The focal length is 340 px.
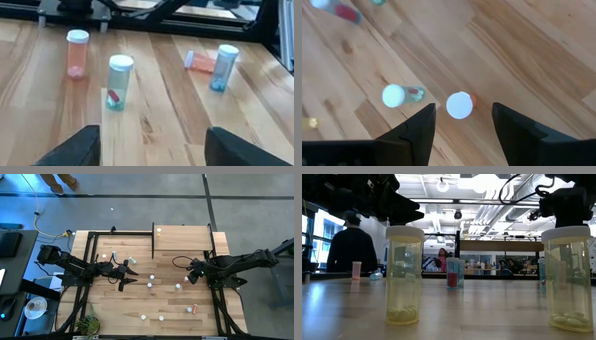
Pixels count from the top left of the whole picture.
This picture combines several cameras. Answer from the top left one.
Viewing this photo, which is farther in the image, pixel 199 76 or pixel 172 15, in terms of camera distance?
pixel 172 15

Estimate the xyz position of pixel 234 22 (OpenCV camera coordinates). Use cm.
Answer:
(17.6, -12.2, 69.6)

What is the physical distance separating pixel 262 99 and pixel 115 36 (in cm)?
26.1

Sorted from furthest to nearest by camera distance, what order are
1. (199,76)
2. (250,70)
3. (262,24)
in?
(262,24), (250,70), (199,76)

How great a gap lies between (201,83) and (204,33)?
17.9 centimetres

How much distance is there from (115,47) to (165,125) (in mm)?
203

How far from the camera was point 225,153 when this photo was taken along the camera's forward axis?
0.09 metres

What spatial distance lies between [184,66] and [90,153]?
0.45 meters

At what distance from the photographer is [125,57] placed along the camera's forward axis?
15.29 inches

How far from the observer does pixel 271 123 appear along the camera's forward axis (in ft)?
1.43

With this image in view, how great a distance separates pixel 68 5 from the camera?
58.2cm

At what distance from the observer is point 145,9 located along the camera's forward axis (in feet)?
2.13

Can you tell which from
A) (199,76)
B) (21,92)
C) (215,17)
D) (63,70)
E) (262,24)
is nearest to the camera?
(21,92)

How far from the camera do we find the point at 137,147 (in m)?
0.35

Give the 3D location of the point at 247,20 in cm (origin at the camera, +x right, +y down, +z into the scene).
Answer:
(20.3, -12.7, 70.5)

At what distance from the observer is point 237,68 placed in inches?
21.98

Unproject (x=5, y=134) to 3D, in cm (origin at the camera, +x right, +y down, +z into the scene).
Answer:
(-14.2, 5.1, 33.4)

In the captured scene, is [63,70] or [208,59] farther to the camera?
[208,59]

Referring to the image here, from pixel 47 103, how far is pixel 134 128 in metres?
0.11

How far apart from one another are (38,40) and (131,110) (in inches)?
8.55

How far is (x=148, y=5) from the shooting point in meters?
0.66

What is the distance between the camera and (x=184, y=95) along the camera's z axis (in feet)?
1.49
